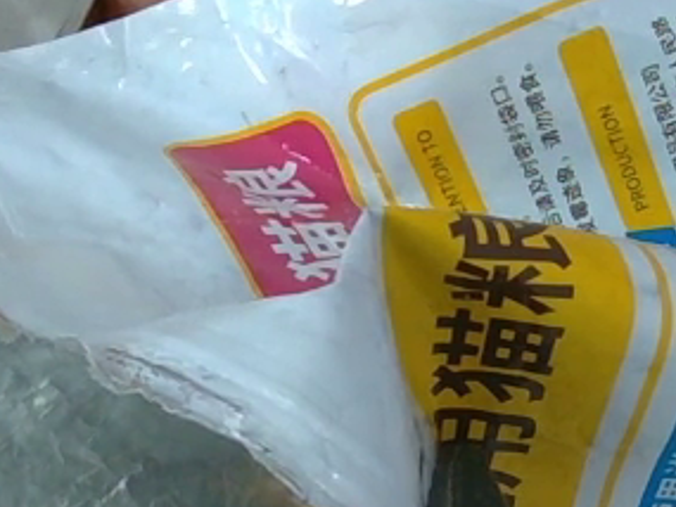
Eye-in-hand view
* **nearer item, the surface at x=202, y=323 vs the surface at x=646, y=470:** surface at x=202, y=323
* **the surface at x=36, y=13 or the surface at x=160, y=103 nearer camera:** surface at x=160, y=103
* **additional distance the surface at x=183, y=112 beyond the surface at x=670, y=458 (mm):** 30
* **camera-to-surface at x=549, y=264 distance (mm):** 138
* **dist the surface at x=670, y=458 to the surface at x=646, y=470 (mm):** 4
